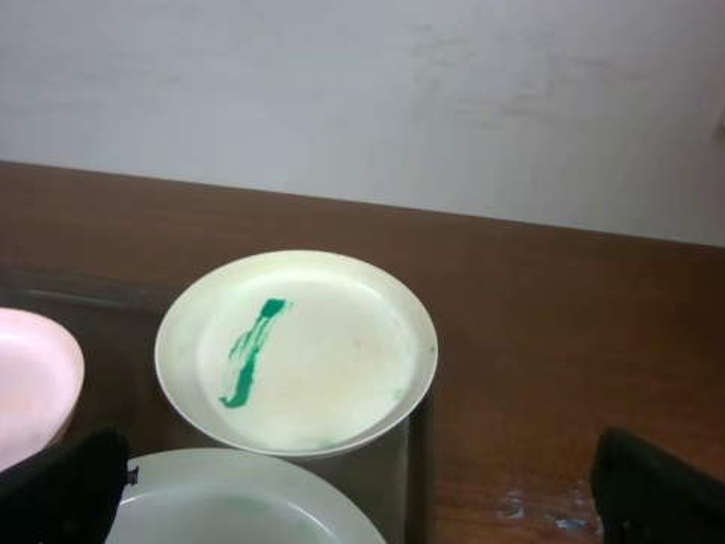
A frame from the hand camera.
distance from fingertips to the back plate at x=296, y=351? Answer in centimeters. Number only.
25.9
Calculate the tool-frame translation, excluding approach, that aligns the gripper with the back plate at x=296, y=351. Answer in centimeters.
4.4 to the left, 12.7 down
